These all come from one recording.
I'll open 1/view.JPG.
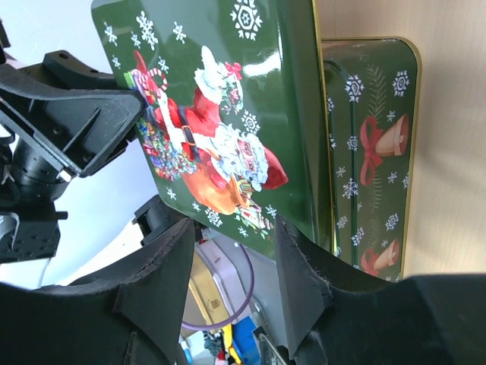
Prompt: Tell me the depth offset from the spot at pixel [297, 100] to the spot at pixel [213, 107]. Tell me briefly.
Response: 1.6 inches farther.

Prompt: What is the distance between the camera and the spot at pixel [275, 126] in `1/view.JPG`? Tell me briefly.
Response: That's 5.1 inches.

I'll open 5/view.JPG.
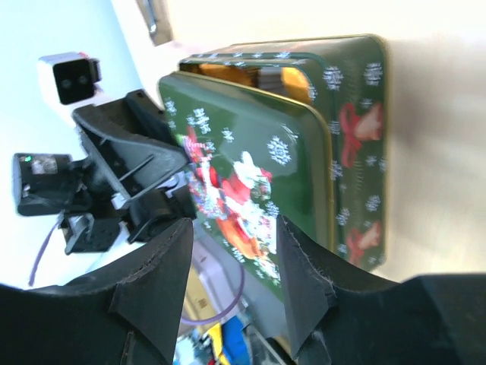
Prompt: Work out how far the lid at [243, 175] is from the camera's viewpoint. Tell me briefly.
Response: Somewhere near 7.5 inches.

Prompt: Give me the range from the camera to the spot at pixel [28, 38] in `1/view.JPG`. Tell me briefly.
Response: The spot at pixel [28, 38] in `1/view.JPG` sits about 20.9 inches away.

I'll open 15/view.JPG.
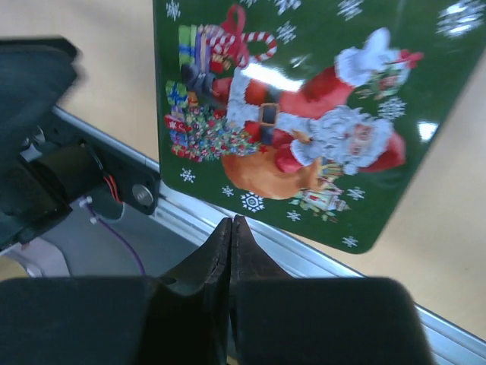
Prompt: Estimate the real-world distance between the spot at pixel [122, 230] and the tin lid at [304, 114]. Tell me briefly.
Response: I'd say 13.6 inches.

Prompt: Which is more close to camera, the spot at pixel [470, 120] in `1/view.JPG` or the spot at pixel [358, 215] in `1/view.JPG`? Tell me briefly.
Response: It looks like the spot at pixel [470, 120] in `1/view.JPG` is nearer.

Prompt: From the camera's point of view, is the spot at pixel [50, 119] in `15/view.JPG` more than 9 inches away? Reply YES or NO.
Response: YES

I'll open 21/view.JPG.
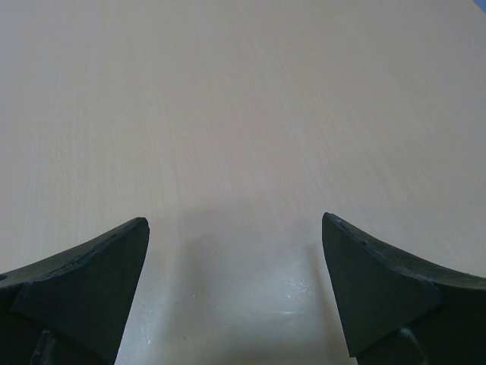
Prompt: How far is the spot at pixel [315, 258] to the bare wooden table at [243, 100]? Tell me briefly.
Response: Around 5.3 inches, point to point.

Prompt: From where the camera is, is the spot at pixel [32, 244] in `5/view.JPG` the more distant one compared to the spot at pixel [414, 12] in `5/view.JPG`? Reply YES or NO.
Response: YES

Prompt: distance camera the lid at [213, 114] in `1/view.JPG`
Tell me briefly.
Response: Roughly 6.3 inches from the viewpoint.

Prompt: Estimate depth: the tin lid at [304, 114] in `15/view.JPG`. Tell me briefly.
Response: 6.8 inches from the camera.

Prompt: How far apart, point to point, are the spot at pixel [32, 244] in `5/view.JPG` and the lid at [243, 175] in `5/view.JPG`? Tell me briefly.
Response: Roughly 27.9 inches.

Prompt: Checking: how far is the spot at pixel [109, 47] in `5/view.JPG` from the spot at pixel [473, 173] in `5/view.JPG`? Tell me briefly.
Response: approx 26.6 inches

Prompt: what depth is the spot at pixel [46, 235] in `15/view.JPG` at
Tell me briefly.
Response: Approximately 20.8 inches.

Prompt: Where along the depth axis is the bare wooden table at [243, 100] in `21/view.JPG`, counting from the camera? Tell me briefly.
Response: 9.5 inches, roughly.

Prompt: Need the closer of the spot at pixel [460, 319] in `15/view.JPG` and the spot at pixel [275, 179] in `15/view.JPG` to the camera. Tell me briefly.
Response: The spot at pixel [275, 179] in `15/view.JPG` is nearer the lens.

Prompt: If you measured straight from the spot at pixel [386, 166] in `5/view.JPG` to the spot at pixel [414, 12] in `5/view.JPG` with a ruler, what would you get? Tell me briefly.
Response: Approximately 3.3 inches.

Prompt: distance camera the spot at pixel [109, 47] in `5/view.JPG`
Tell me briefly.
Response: About 24.3 inches.

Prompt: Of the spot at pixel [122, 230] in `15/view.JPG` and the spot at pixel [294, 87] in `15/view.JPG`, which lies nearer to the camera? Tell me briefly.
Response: Going with the spot at pixel [294, 87] in `15/view.JPG`.

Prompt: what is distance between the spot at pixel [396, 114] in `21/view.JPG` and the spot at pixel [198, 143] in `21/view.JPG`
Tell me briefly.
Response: Around 6.0 inches.

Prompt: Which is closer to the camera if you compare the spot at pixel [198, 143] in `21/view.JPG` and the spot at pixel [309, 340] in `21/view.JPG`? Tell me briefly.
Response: Looks like the spot at pixel [309, 340] in `21/view.JPG`.

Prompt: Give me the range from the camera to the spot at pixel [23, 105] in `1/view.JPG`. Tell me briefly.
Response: About 8.8 inches from the camera.

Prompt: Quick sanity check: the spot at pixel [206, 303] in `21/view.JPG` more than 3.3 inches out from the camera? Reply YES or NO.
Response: YES

